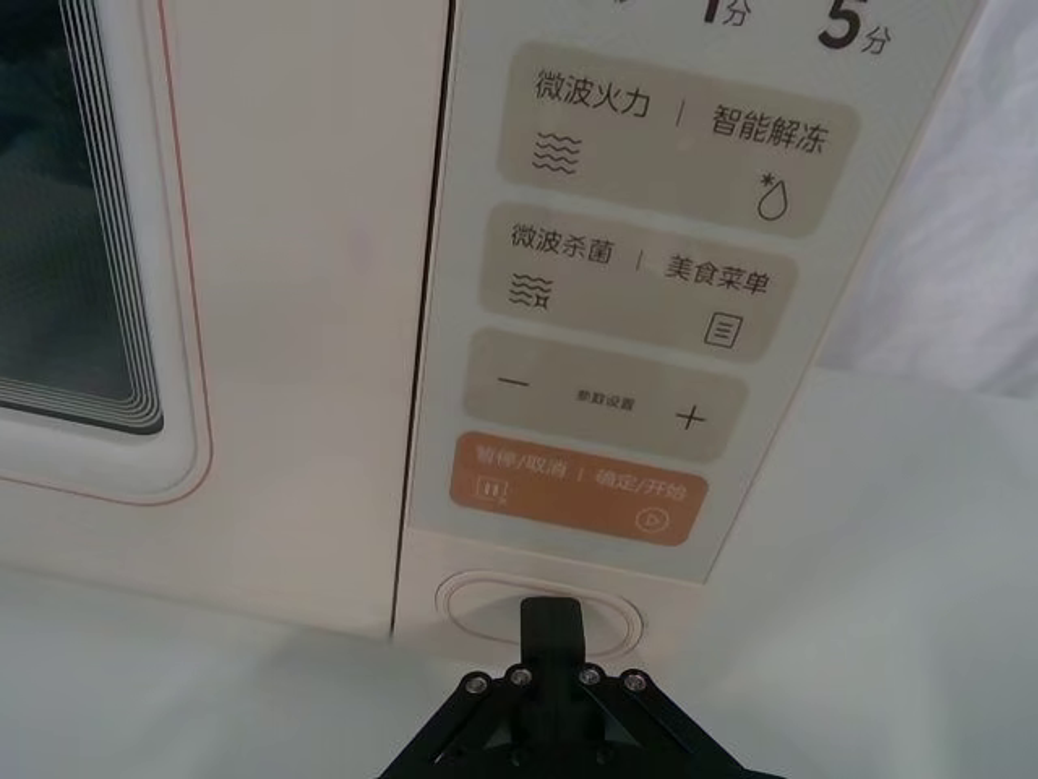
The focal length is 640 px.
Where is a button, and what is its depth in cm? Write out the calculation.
Pixel: (553, 388)
Edges: (469, 371), (733, 423)
Size in the image = sqrt((733 - 469)^2 + (423 - 371)^2) = 269 px
Real size ≈ 5.8 cm
Depth = focal length * real size / size in the image = 640 * 5.8 / 269 = 13.8 cm
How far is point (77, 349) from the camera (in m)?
0.153
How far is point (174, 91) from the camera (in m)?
0.114
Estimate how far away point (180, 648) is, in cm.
19.2
